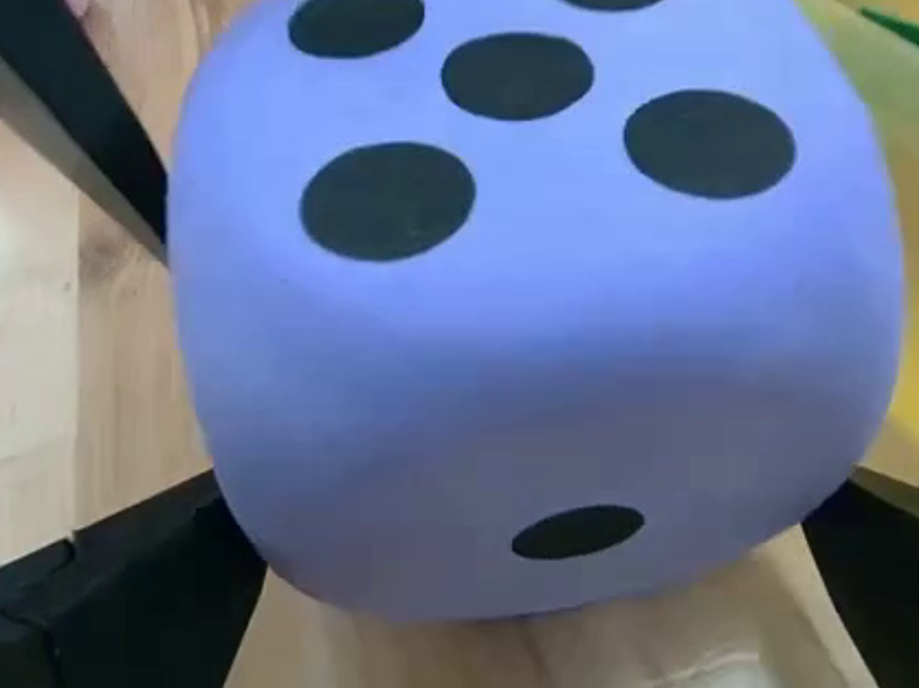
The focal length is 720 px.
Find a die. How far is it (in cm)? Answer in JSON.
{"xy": [530, 293], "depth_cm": 6.3}
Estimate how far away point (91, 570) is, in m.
0.067
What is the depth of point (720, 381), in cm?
6.6
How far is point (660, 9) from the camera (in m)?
0.081
